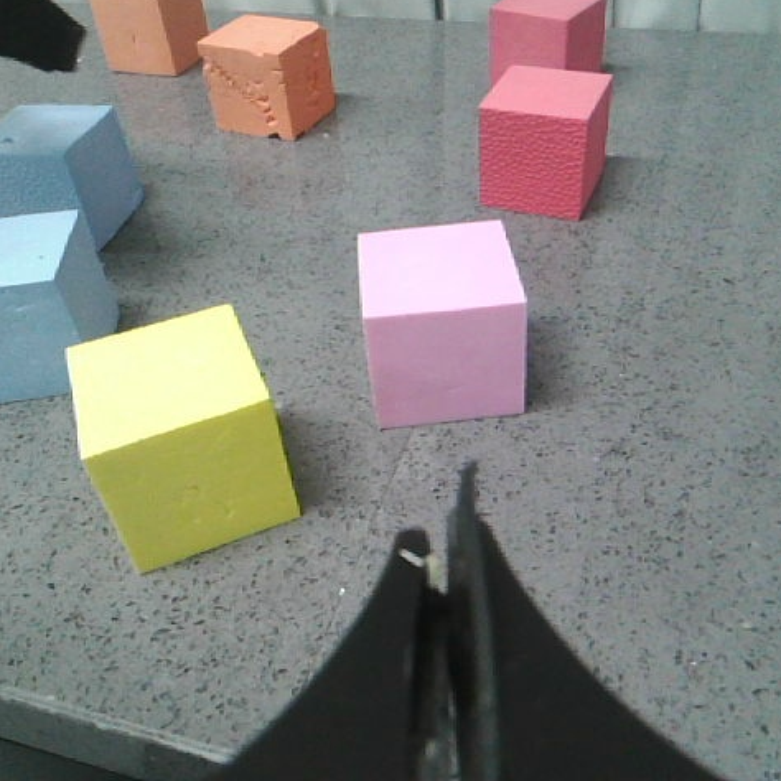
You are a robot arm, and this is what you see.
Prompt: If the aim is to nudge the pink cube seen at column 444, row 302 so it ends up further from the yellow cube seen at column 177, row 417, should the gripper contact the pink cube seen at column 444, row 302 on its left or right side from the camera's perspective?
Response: Left.

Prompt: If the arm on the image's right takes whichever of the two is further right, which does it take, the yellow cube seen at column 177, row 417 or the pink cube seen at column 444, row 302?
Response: The pink cube.

